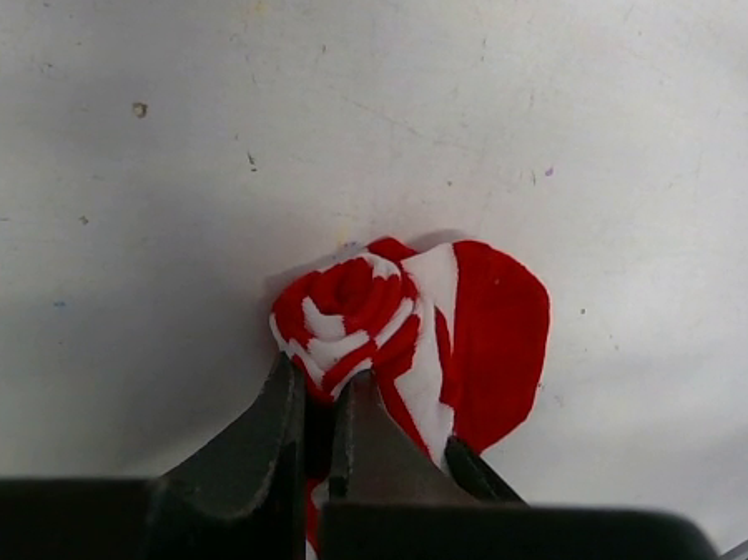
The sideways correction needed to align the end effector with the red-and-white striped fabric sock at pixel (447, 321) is 29 mm to the right.
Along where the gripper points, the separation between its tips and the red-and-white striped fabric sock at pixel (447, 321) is 22 mm.
